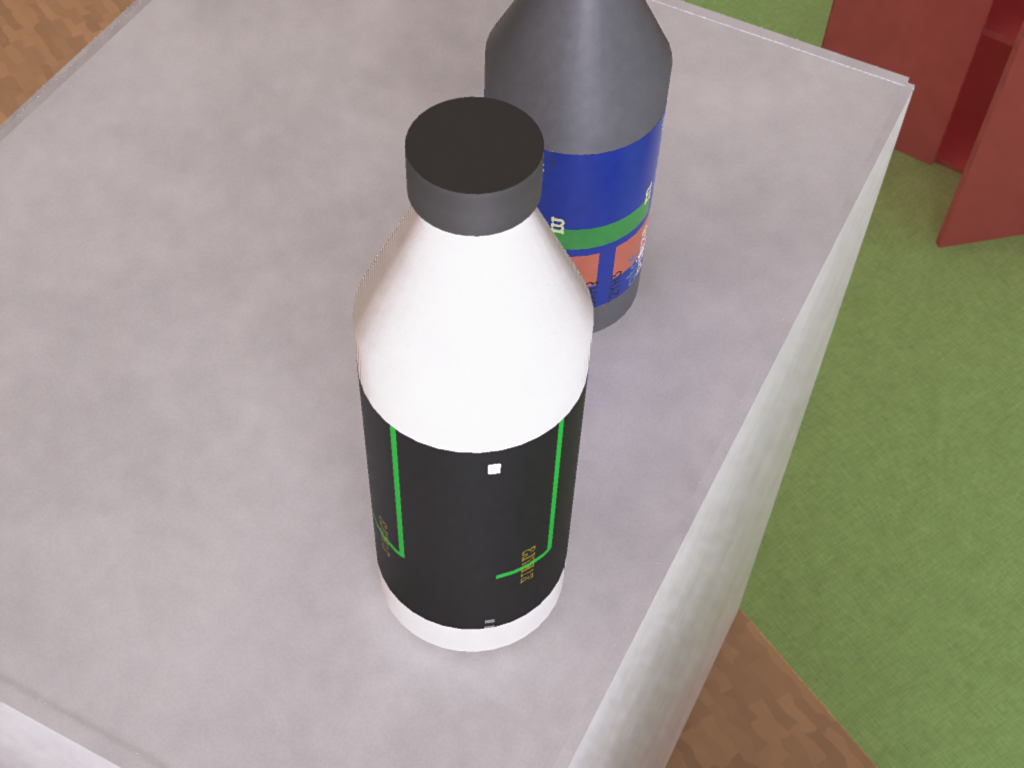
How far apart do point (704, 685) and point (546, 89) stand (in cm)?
61.2

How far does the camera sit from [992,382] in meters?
2.237

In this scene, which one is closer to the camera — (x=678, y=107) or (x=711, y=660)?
(x=678, y=107)

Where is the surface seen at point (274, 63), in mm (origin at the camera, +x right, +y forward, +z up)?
(-101, 588, 136)

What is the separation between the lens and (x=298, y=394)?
1.593 feet

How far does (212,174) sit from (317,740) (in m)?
0.241

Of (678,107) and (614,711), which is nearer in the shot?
(614,711)

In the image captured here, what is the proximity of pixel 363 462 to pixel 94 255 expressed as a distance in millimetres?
140

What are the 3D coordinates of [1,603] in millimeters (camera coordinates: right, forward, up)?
(-159, 434, -69)

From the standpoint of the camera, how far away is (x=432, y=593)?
1.322 feet

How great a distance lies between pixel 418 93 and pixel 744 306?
0.168 metres

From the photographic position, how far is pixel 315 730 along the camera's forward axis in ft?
1.352

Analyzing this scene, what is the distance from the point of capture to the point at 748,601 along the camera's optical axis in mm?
1989

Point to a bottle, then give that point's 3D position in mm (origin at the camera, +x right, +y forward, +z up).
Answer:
(472, 383), at (-9, 323, 0)

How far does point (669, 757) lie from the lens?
90.6cm

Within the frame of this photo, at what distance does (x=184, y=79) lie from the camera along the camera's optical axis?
581 mm

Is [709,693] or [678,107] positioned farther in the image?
[709,693]

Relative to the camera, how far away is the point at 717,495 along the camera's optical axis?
50.1 cm
